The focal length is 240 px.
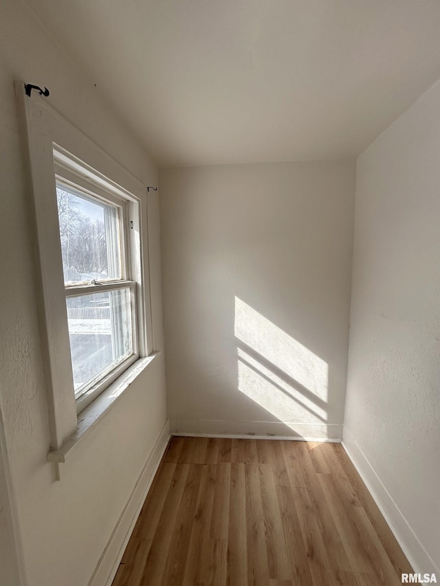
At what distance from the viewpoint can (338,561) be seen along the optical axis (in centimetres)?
125

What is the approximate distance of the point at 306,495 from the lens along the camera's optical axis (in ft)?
5.29

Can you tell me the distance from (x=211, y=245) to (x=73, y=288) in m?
1.17

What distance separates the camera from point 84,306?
1.20m

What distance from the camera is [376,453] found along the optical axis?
5.26ft

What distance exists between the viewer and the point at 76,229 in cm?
116

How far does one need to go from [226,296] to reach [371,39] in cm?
158

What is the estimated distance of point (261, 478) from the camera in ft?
5.72

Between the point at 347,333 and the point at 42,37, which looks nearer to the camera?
the point at 42,37

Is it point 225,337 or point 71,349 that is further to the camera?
point 225,337

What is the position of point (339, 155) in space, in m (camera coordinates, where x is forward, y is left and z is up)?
(1.85, -0.91, 1.04)

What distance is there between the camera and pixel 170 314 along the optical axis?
6.93 feet

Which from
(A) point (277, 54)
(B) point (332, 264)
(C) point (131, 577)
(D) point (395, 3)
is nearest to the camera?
(D) point (395, 3)

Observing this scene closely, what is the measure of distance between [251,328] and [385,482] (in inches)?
50.1

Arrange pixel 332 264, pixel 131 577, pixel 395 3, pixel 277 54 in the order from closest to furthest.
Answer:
pixel 395 3 < pixel 277 54 < pixel 131 577 < pixel 332 264

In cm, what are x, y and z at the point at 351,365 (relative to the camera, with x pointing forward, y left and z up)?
(198, -106, -59)

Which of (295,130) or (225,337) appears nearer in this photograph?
(295,130)

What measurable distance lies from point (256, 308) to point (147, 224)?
1071 mm

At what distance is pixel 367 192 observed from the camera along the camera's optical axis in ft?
5.73

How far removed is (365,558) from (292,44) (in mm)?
2379

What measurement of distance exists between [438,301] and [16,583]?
1.83m

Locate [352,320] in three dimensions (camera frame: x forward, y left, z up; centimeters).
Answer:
(197, -107, -23)

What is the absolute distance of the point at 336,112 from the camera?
4.34 ft
